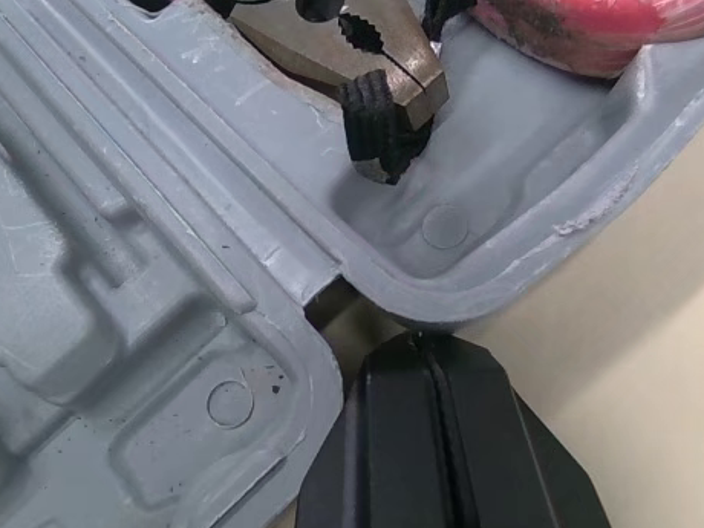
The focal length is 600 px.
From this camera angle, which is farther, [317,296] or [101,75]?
[101,75]

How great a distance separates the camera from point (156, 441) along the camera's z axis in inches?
3.84

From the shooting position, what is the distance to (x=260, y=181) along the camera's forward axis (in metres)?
0.099

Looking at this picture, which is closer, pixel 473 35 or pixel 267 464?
pixel 267 464

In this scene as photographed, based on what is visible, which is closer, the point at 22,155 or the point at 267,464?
the point at 267,464

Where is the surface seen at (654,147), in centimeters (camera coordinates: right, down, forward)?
(4.3, -1.6, 8.6)

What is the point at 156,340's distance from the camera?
9.8 cm

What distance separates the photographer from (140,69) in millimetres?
114

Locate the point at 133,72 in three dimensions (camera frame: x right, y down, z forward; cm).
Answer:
(-4.1, -3.5, 11.4)

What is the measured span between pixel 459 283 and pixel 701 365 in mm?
44

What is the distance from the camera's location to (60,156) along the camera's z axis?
0.112 metres

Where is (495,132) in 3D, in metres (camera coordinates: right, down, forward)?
(0.025, -0.023, 0.107)

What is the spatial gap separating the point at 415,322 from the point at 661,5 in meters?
0.062

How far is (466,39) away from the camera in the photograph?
11.8 centimetres

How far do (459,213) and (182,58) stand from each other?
5.8 centimetres

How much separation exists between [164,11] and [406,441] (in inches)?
3.72

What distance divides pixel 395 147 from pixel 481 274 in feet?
0.072

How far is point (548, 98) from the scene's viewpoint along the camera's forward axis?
10.9 cm

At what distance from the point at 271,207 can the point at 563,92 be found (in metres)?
0.056

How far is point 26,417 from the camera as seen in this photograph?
0.327 feet

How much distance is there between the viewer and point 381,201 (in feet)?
0.341
